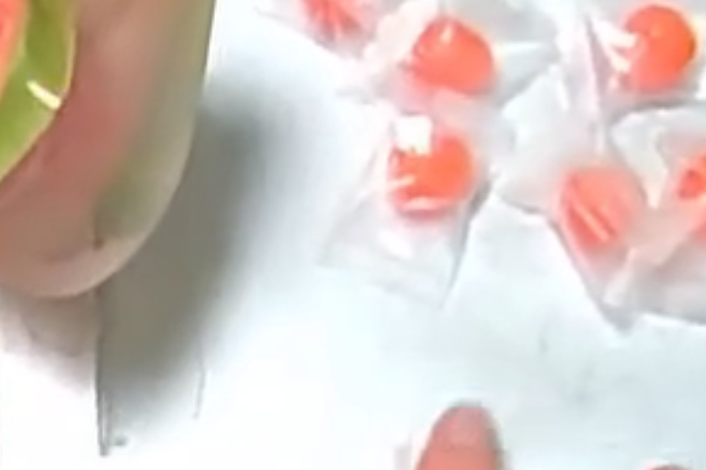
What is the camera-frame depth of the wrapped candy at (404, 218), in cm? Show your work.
Edge pixels: (445, 117), (378, 284)
Real size parallel to the image plane ≈ 4.4 cm
Size in pixels = √((445 − 378)² + (284 − 117)²) = 180 px
Focal length ≈ 1670 px
Distance = focal length × real size ÷ size in pixels = 1670 × 4.4 ÷ 180 = 40.8 cm
